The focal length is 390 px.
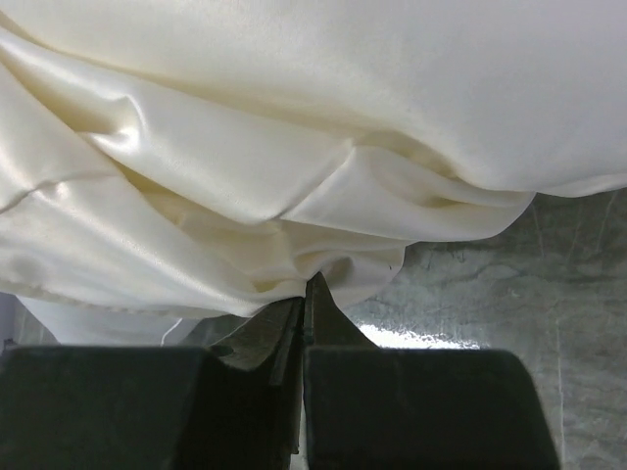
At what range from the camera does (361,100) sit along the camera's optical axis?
0.318ft

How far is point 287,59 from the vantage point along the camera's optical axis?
9.1cm

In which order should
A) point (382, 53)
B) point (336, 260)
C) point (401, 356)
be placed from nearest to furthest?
1. point (401, 356)
2. point (382, 53)
3. point (336, 260)

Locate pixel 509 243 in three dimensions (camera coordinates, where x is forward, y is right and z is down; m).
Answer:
(0.206, 0.102, 0.005)

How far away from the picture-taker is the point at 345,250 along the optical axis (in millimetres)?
139

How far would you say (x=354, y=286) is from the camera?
0.521 feet

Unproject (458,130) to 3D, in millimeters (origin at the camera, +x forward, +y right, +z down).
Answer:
(102, 37, -27)

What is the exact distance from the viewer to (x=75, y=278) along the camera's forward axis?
0.118 metres

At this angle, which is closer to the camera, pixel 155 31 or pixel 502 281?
pixel 155 31

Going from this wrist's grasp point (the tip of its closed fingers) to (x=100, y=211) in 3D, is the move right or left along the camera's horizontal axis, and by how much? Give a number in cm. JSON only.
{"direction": "left", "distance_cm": 5.4}

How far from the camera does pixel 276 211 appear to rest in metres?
0.102

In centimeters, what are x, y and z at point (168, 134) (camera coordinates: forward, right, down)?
(9.8, -3.9, -2.5)

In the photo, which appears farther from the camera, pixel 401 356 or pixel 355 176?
pixel 355 176

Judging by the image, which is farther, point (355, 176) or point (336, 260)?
point (336, 260)

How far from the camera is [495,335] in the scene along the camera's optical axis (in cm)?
20.9

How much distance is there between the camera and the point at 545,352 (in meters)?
0.195

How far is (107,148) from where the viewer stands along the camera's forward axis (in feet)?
0.337

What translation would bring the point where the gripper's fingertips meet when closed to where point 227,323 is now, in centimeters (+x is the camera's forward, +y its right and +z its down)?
(19.0, -7.7, 6.1)

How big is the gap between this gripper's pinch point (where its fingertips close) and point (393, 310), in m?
0.112

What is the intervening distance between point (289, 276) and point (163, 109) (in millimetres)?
61

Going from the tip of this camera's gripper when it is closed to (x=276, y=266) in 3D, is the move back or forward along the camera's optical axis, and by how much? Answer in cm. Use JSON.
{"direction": "back", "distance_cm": 2.9}

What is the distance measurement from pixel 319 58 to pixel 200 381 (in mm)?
79

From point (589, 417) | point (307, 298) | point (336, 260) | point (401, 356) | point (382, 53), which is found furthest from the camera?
point (589, 417)

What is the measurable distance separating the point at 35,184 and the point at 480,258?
0.202 metres

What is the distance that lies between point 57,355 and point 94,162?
8.5cm

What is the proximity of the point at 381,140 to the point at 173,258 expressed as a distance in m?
0.066

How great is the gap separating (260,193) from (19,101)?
6.7 cm
